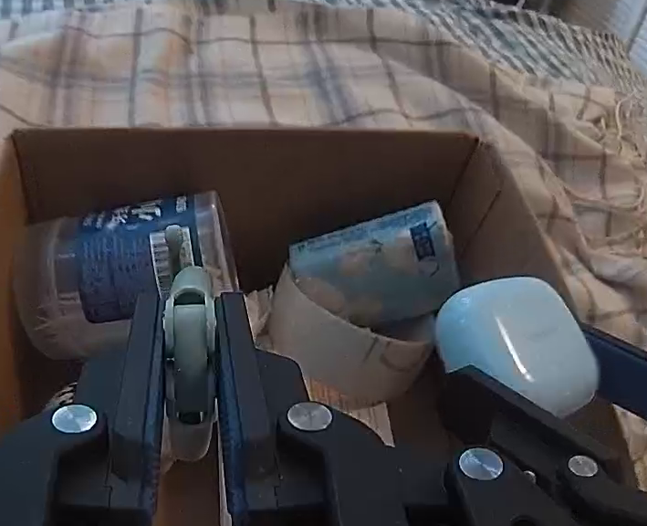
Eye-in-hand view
1. Compared with the blue tissue pack @ (380, 264), is the white earbud case @ (516, 341) closer to the camera? (yes/no)
yes
2. pixel (31, 299) further from lens than pixel (78, 66)
(yes/no)
no
3. distance camera the blue label @ (115, 264)
20.2 cm
4. From the camera's point of view, which is nearer: pixel (107, 46) or pixel (278, 291)?
pixel (278, 291)
5. What's the camera's distance to pixel (558, 42)?
61.8 cm
6. How far do you reckon the blue label @ (115, 264) is from the blue tissue pack @ (380, 264)?
11.2 cm
7. distance from camera to pixel (98, 310)?
20.2 cm
8. Report the depth value at pixel (147, 211).
21.6 cm
